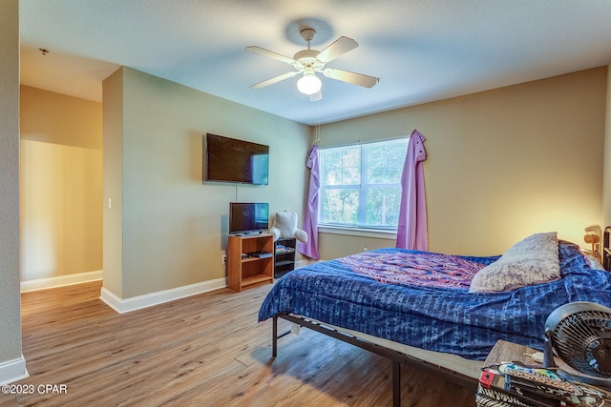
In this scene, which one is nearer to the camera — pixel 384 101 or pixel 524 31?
pixel 524 31

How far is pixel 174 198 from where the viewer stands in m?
3.44

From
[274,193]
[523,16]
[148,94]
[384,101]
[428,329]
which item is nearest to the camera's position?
[428,329]

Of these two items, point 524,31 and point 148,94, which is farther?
point 148,94

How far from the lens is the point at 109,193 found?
3.24m

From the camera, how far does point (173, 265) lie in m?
3.43

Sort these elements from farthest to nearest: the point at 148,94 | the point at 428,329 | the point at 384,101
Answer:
the point at 384,101, the point at 148,94, the point at 428,329

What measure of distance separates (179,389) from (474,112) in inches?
156

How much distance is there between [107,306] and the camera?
3.17 m

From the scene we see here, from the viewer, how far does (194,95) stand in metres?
3.58

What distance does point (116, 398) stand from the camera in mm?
1736

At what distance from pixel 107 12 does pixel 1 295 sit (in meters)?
2.01

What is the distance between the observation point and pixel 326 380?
194cm

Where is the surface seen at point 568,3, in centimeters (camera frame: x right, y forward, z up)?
(169, 188, 129)

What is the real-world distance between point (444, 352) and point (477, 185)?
262 cm

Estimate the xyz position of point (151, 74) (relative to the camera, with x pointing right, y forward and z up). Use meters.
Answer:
(-1.68, 3.19, 1.40)

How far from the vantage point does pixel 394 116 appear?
4.19 metres

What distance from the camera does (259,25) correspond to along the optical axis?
7.16 ft

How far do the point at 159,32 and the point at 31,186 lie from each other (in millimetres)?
2886

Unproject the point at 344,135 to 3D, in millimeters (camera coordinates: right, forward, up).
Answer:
(627, 4754, 1099)

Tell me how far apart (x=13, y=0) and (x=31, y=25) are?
17.5 inches

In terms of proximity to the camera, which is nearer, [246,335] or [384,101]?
[246,335]

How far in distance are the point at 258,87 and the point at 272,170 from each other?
6.43 ft
